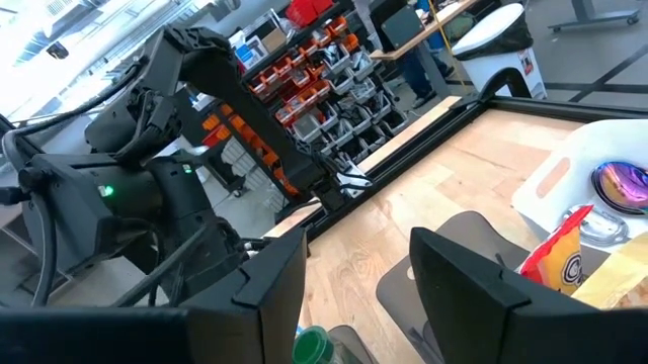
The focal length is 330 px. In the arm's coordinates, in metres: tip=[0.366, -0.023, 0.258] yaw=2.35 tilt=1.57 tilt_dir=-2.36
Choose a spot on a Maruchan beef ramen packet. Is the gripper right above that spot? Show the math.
Maruchan beef ramen packet: pixel (552, 268)
Spot straight below the gripper: below the picture
Offset right in the picture ~ 0.066 m
Offset up in the picture ~ 0.073 m
Picture right, in the arm's axes = (cos(yaw), sin(yaw)) = (cos(2.35), sin(2.35)) = (-0.703, 0.711)
Picture up, in the arm's axes = (-sin(yaw), cos(yaw)) = (-0.711, -0.703)
Move = offset right * picture right + offset up * picture up = 0.066 * (-0.703, 0.711) + 0.073 * (-0.711, -0.703) = (-0.098, -0.004) m
New position = tip + move = (0.366, -0.023) + (-0.098, -0.004) = (0.268, -0.027) m
Length of the move = sqrt((-0.098)**2 + (-0.004)**2) = 0.098 m
Lined up (within 0.02 m)? 0.098 >= 0.02, so no
